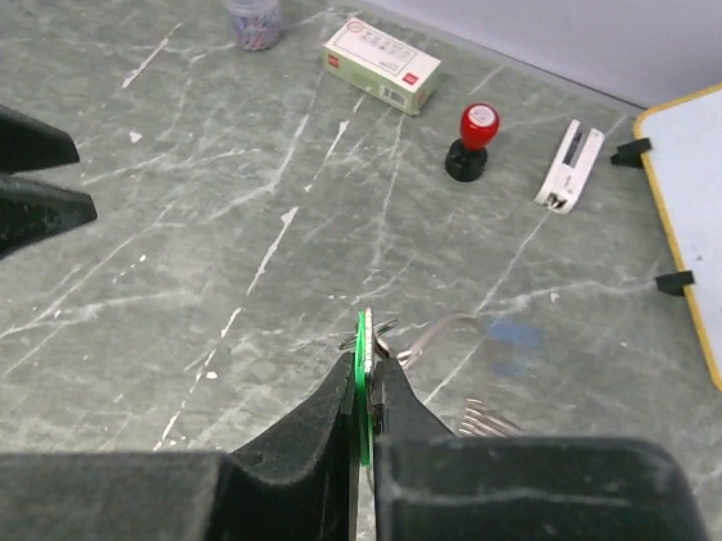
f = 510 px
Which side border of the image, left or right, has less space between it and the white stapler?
Right
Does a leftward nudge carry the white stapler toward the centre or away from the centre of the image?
Toward the centre
